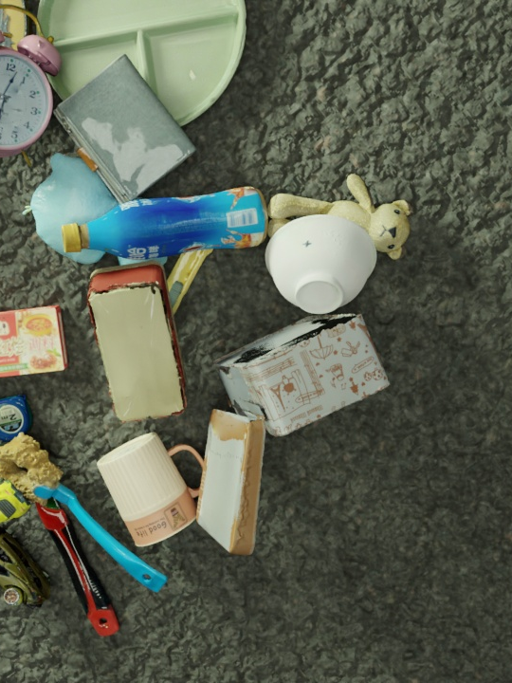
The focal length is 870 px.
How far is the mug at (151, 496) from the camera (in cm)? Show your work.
Edges: (135, 437), (181, 531)
Real span ≈ 12.0 cm
Span in pixels = sqrt((181 - 135)^2 + (531 - 437)^2) = 105 px
Depth = focal length * real span / span in pixels = 870 * 12.0 / 105 = 99.4 cm
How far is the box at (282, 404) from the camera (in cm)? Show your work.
Edges: (364, 321), (199, 524)
Real span ≈ 27.1 cm
Span in pixels = sqrt((364 - 199)^2 + (524 - 321)^2) = 262 px
Depth = focal length * real span / span in pixels = 870 * 27.1 / 262 = 90.0 cm
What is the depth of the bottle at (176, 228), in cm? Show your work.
Edges: (62, 240), (267, 214)
Real span ≈ 22.2 cm
Span in pixels = sqrt((267 - 62)^2 + (240 - 214)^2) = 207 px
Depth = focal length * real span / span in pixels = 870 * 22.2 / 207 = 93.3 cm
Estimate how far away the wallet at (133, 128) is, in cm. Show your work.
Edges: (88, 82), (161, 178)
Real span ≈ 13.0 cm
Span in pixels = sqrt((161 - 88)^2 + (178 - 82)^2) = 121 px
Depth = focal length * real span / span in pixels = 870 * 13.0 / 121 = 93.5 cm
